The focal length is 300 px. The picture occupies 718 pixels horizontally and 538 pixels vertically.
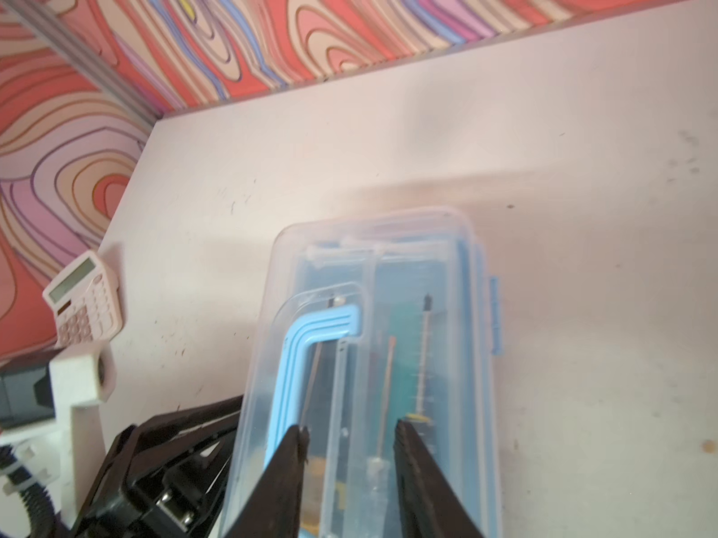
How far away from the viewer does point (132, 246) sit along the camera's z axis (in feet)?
1.650

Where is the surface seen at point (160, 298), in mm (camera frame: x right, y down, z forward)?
(-294, 41, 432)

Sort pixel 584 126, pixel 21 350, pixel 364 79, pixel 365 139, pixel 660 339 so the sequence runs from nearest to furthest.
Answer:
pixel 660 339, pixel 584 126, pixel 365 139, pixel 364 79, pixel 21 350

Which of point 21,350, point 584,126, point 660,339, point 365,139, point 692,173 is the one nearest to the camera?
point 660,339

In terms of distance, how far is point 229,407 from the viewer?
223 mm

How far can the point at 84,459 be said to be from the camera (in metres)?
0.168

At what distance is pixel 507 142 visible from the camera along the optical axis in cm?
32.6

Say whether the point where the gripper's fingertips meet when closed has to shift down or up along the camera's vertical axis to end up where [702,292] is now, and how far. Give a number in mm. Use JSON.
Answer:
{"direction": "up", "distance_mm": 34}

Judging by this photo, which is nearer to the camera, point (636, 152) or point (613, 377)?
point (613, 377)

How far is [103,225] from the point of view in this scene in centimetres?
60.2

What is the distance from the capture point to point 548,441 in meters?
0.230

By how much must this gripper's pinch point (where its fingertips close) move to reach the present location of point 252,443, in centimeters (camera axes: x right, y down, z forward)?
(-6.2, 5.3, 9.5)

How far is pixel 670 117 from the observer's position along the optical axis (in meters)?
0.280

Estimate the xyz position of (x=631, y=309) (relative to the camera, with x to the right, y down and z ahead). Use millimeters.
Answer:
(208, 29, 242)

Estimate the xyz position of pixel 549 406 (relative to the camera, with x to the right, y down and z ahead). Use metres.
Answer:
(0.144, 0.098, 0.237)

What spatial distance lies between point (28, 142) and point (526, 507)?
0.826 meters

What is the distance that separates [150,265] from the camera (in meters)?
0.469

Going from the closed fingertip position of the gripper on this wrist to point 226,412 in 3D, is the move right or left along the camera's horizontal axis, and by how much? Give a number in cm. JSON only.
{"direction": "left", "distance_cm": 9.3}

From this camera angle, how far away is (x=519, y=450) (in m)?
0.234

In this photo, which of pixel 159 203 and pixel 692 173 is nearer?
pixel 692 173

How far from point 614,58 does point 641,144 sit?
0.336 feet

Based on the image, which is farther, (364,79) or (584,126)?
(364,79)

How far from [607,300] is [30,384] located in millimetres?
387

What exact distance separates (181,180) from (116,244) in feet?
0.534

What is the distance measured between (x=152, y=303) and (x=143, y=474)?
0.330 m

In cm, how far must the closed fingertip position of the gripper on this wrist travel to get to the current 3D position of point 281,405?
10.2

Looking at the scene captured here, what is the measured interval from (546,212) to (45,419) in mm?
391
